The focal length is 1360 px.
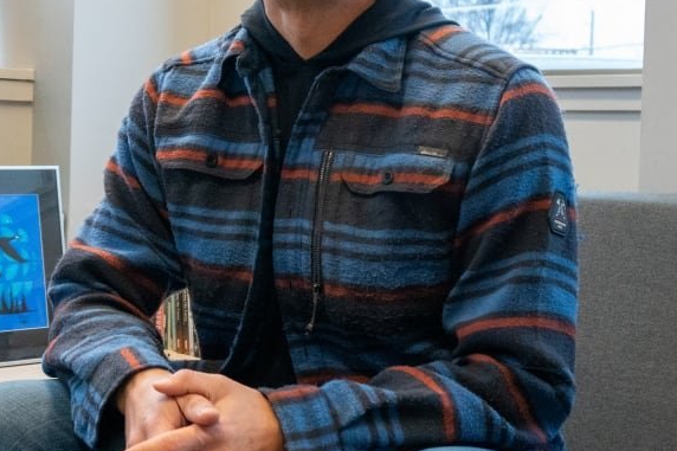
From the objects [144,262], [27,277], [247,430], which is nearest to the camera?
[247,430]

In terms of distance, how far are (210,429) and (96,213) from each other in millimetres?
509

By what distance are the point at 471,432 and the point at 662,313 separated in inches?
23.5

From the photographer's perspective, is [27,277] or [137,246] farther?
[27,277]

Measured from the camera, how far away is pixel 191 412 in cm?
146

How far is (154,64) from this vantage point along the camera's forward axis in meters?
3.12

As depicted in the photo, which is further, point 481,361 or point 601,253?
point 601,253

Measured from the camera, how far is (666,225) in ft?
6.62

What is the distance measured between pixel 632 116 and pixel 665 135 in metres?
0.37

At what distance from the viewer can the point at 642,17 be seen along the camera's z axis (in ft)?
8.85

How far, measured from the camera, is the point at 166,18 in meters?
3.14

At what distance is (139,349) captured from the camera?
1634 mm

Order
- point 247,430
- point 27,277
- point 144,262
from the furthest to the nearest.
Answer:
point 27,277 → point 144,262 → point 247,430

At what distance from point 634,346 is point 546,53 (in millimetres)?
997

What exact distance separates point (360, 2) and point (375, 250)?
36 centimetres

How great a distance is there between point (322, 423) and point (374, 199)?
1.01ft

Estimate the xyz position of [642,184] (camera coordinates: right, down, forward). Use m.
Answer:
(0.49, -0.07, 2.25)

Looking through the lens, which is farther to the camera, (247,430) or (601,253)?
(601,253)

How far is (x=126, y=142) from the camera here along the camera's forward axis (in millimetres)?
1865

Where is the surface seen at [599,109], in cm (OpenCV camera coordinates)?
(50, -22, 264)

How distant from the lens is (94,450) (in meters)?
1.62

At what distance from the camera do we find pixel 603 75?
2619 millimetres

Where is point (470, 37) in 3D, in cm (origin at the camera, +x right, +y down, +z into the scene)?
(17, -24, 174)
